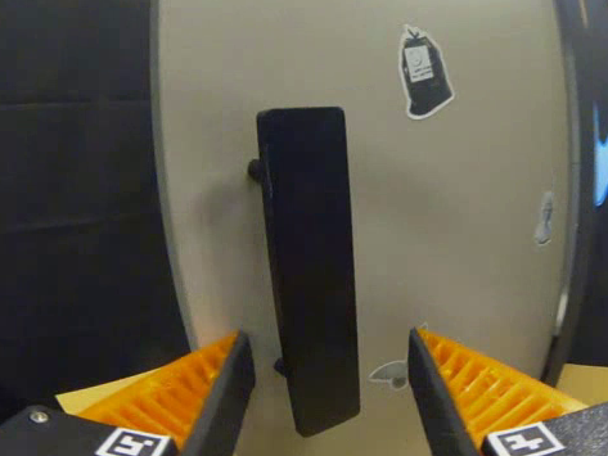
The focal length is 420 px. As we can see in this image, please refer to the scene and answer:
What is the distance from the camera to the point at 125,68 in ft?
3.406

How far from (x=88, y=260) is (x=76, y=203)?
179 millimetres

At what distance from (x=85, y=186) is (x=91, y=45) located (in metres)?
0.454

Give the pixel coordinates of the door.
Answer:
(338, 0)

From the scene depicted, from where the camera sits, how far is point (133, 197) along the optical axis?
1102 mm

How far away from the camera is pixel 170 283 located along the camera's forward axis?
3.888 feet

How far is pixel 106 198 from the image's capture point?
41.88 inches

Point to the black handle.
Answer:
(307,263)

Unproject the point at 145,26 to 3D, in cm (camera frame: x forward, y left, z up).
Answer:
(105.0, 48.7, 65.9)

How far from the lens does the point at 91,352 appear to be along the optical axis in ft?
3.585

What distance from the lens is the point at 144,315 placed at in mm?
1158

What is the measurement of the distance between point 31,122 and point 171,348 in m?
0.838

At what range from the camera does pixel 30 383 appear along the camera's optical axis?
99.1 cm

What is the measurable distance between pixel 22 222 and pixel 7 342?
16.28 inches

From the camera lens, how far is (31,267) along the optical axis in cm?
97.5

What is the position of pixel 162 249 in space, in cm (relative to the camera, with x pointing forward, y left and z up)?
(116.4, 40.3, -8.2)
